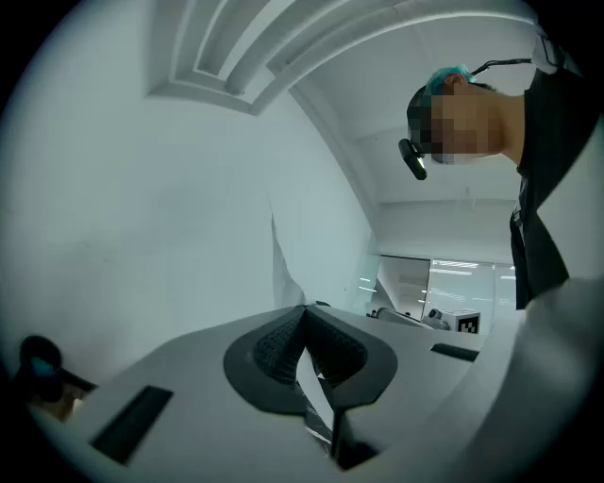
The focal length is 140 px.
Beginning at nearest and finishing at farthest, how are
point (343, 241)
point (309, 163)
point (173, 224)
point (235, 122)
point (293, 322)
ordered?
point (293, 322) → point (173, 224) → point (235, 122) → point (309, 163) → point (343, 241)

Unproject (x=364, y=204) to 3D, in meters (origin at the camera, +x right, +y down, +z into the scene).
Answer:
(1.054, -0.631, 2.278)

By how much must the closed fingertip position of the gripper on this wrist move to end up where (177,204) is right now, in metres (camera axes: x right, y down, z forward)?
(-0.594, -0.227, 0.422)

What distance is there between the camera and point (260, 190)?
83.9cm

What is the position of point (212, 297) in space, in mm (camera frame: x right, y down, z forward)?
(-481, 303, 660)

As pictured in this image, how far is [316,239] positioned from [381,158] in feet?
5.867

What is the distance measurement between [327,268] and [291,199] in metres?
0.742

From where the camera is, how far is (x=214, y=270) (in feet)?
2.205

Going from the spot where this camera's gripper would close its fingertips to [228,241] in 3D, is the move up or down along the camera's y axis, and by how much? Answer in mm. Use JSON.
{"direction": "up", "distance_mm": 54}

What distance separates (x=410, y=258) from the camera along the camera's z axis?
210.1 cm

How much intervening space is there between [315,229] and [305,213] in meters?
0.179

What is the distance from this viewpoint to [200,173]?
0.591 meters

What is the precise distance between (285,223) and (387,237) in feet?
7.266

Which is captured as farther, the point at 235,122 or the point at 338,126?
the point at 338,126

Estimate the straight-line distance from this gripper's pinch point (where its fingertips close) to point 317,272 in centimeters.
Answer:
118.2

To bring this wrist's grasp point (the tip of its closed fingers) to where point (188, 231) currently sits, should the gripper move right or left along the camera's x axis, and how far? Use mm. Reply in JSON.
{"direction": "left", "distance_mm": 557}

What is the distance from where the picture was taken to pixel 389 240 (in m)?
2.386

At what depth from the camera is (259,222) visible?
84.7 centimetres

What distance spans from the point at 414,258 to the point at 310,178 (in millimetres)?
2182

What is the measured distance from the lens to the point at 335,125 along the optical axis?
5.236 feet

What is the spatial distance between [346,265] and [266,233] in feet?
3.683

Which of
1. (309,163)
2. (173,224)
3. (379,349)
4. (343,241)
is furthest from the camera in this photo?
(343,241)

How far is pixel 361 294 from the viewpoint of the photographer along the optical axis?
197.3 cm

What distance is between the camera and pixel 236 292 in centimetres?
75.6

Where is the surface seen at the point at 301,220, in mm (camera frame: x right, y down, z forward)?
(-10, -162, 1097)

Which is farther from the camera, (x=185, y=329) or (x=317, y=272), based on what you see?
(x=317, y=272)
